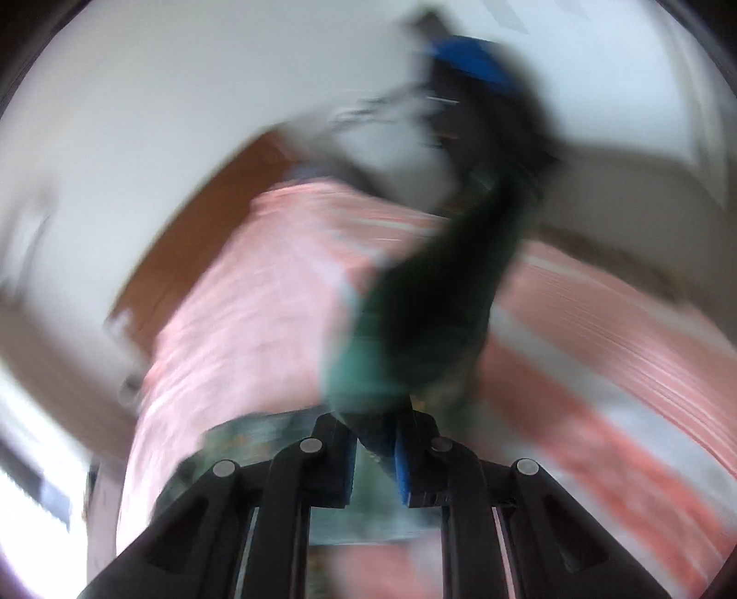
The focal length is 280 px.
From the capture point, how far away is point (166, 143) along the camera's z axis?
124.5 centimetres

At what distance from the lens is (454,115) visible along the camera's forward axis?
110.1cm

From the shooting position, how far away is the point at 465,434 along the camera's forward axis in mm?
220

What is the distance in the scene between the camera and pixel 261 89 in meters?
1.325

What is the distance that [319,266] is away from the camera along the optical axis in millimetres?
733

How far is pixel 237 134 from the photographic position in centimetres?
141.0

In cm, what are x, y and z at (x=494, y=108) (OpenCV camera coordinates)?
(62.7, -103.8, 104.7)

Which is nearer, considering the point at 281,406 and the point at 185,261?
the point at 281,406

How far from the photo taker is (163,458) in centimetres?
60.6

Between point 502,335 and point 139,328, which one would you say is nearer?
point 502,335

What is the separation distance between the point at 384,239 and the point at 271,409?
426 millimetres

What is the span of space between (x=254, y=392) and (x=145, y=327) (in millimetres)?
1647

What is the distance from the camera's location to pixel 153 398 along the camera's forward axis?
3.452 ft

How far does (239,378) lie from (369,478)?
0.512m

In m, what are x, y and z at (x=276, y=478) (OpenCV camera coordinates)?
(-0.024, 0.043, 0.064)

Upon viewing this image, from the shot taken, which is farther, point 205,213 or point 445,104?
point 205,213

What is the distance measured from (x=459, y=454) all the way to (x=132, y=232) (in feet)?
7.184

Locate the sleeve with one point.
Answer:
[415, 332]
